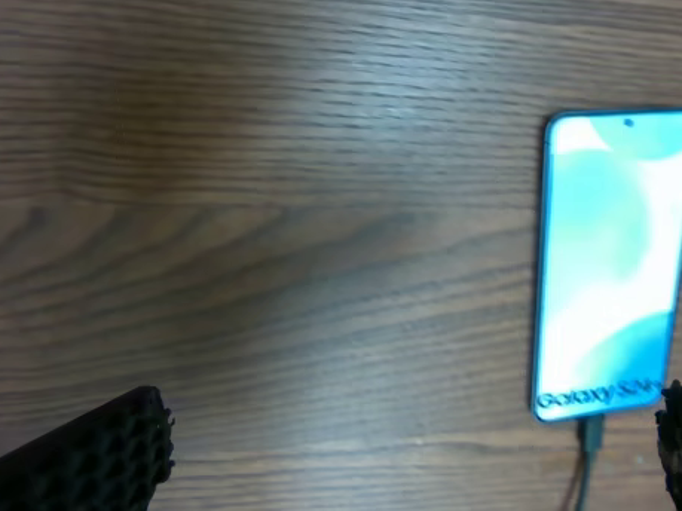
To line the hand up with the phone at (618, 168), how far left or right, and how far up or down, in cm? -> right 9.9 centimetres and up 0.8 centimetres
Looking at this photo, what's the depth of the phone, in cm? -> 21.7 centimetres
